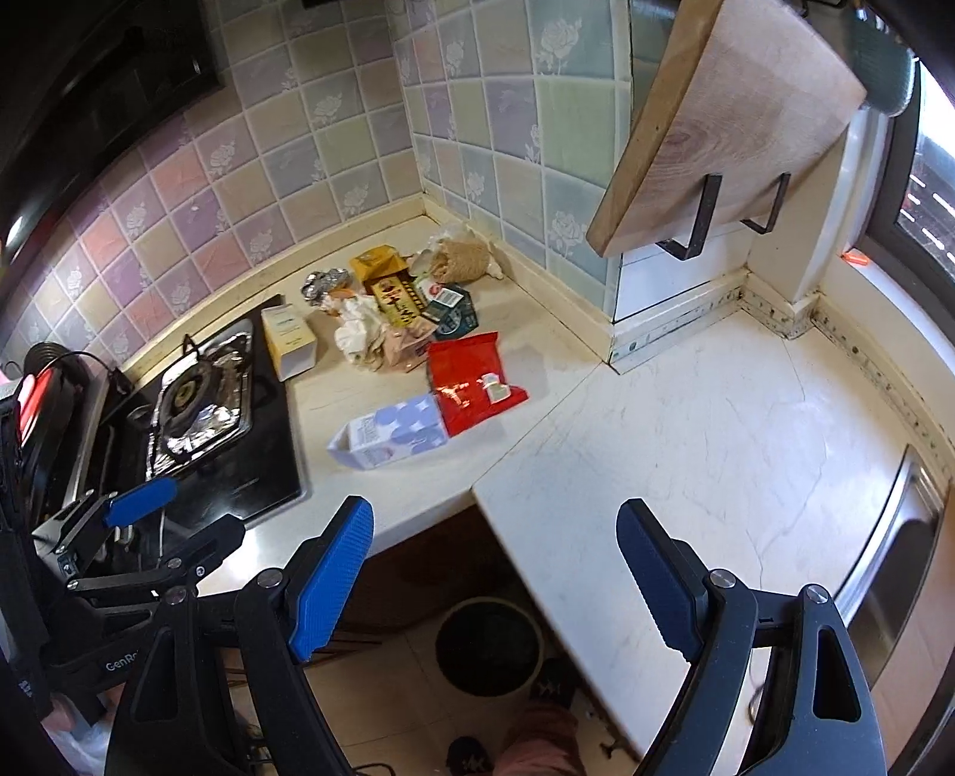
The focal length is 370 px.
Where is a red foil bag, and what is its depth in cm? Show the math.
Pixel: (471, 376)
Endpoints: (451, 340), (489, 418)
Size in the image = √((489 - 451)² + (418 - 340)²) = 87 px
True size ≈ 8.6 cm
Distance = focal length · true size / size in the image = 370 · 8.6 / 87 = 36.6 cm
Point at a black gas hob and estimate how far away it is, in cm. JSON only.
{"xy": [203, 406], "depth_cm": 38.7}
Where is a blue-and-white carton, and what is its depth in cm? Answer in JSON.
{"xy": [391, 439], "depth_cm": 31.3}
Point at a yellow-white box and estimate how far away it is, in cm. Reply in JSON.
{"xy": [289, 339], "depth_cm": 41.3}
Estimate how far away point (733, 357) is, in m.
0.358
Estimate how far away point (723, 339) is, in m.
0.374
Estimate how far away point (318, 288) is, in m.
0.491
